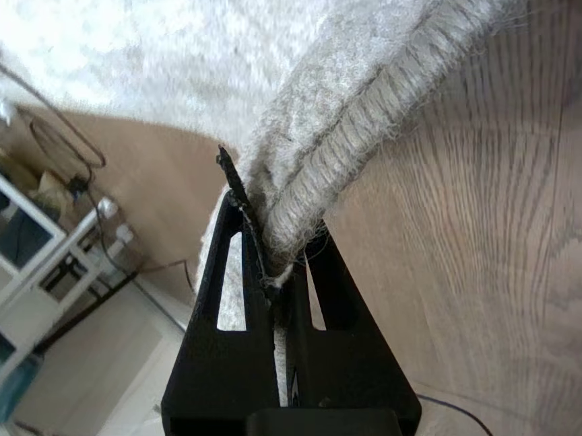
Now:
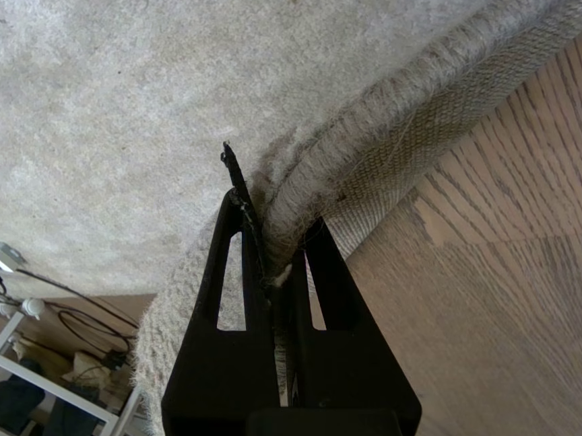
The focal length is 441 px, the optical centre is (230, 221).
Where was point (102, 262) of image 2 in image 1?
[70, 68]
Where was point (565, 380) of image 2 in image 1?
[456, 291]
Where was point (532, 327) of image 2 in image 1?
[443, 230]
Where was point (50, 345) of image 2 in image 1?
[21, 159]
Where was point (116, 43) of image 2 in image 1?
out of view
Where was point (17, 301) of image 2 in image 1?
out of view
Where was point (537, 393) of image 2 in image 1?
[430, 300]
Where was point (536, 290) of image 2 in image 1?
[457, 190]
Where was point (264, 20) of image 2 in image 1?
out of view
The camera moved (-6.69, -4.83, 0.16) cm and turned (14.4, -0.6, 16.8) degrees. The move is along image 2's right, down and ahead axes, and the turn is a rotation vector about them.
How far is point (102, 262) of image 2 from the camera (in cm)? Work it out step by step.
In image 1: (70, 68)
Lens distortion: small
Without the rotation = (70, 68) rotated by (-14.4, 0.6, -16.8) degrees = (61, 232)
Disparity in x = 61 - 102 = -41 px
Pixels from centre = 61 - 230 = -169 px
Depth = (focal length · move right - pixels from centre · move ahead) / disparity = (441 · (-6.69) - (-169) · 0.16) / (-41) = (-2950.29 - (-27.04)) / (-41) = -2923.25 / (-41) = 71.3 cm
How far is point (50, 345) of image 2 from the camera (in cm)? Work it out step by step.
In image 1: (21, 159)
Lens distortion: small
Without the rotation = (21, 159) rotated by (-14.4, 0.6, -16.8) degrees = (31, 332)
Disparity in x = 31 - 50 = -19 px
Pixels from centre = 31 - 230 = -199 px
Depth = (focal length · move right - pixels from centre · move ahead) / disparity = (441 · (-6.69) - (-199) · 0.16) / (-19) = (-2950.29 - (-31.84)) / (-19) = -2918.45 / (-19) = 153.6 cm
